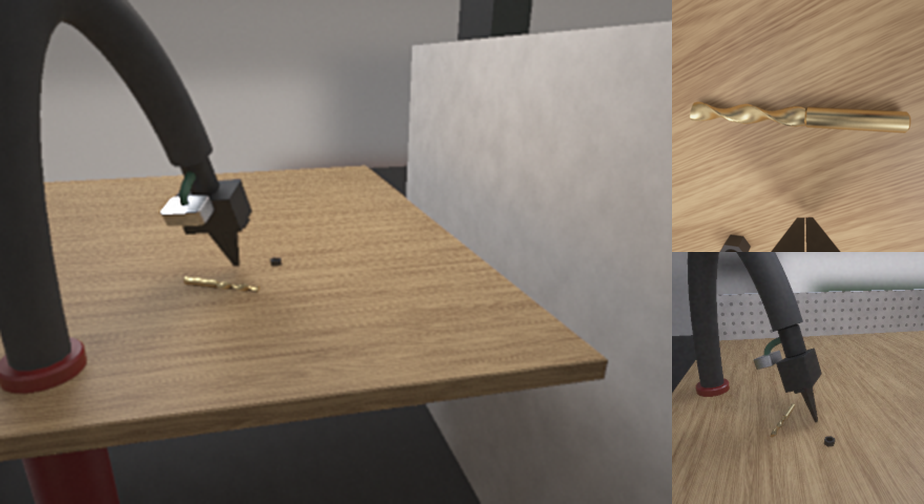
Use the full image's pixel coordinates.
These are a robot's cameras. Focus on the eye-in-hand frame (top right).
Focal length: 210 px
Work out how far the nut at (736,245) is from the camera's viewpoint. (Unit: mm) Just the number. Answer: 155
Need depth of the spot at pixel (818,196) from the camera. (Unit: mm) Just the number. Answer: 142
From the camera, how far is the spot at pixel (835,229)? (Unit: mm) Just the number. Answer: 149
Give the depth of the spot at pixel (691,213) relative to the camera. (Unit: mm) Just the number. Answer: 164
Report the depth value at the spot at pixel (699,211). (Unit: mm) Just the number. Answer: 161
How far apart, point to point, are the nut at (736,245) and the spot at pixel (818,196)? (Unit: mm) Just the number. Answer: 73
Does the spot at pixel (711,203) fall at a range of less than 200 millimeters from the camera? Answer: yep
